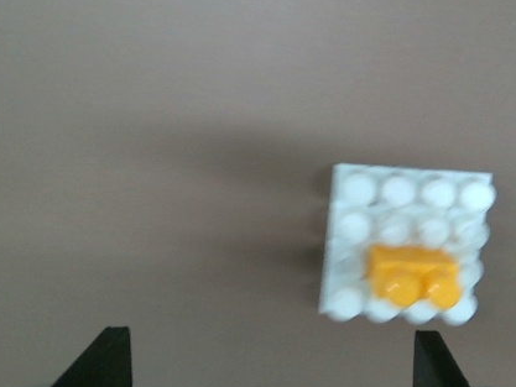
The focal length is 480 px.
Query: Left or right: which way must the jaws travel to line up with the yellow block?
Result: right
